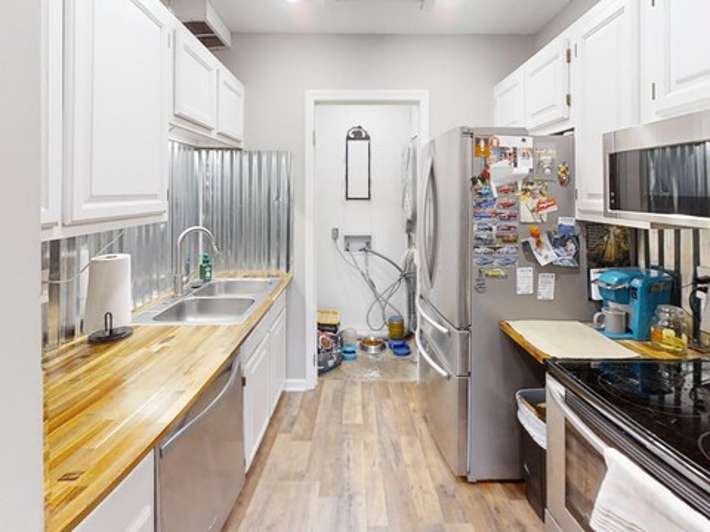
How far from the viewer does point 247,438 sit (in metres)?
2.18

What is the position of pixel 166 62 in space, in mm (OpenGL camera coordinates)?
(-790, 852, -1896)

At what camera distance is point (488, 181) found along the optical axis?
7.39ft

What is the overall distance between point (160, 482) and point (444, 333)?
5.41 ft

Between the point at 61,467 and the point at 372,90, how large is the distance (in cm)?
315

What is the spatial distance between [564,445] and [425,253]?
4.93 ft

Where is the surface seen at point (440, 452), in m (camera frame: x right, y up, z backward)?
(0.49, -1.08, -2.60)

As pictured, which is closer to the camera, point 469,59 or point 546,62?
point 546,62

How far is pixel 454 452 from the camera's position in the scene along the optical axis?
2342 millimetres

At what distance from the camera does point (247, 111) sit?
135 inches

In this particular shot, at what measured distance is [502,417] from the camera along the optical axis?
2.31m

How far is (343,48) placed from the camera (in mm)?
3432

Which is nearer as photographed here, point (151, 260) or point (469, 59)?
point (151, 260)

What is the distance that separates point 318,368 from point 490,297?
1954 mm

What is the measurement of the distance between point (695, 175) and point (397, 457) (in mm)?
2010

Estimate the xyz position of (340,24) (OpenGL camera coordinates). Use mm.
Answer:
(-100, 1724, -3225)

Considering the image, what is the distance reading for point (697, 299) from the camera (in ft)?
6.11

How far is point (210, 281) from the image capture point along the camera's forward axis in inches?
122

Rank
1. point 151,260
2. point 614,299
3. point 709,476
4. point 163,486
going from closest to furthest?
point 709,476
point 163,486
point 614,299
point 151,260

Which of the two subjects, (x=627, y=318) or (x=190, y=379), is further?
(x=627, y=318)

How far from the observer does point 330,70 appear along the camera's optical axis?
344 cm

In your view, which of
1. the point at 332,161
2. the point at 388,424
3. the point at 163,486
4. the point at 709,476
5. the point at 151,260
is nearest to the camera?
the point at 709,476

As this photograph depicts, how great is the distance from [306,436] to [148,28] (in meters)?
2.30
